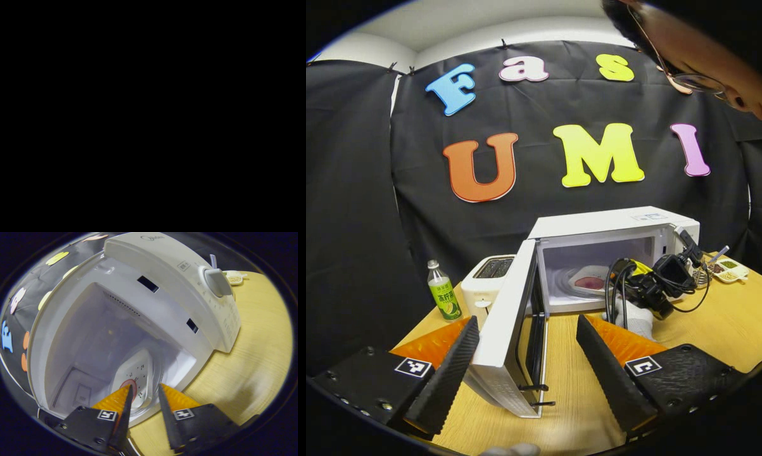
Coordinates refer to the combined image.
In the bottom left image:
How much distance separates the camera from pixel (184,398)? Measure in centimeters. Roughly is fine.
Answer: About 9 cm
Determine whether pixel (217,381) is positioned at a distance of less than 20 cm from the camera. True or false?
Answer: True
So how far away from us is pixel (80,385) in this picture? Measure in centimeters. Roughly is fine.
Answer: About 29 cm
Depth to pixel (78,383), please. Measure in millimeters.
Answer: About 284 mm
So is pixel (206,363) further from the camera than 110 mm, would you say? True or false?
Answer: True
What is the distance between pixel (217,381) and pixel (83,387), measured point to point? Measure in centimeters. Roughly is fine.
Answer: About 42 cm
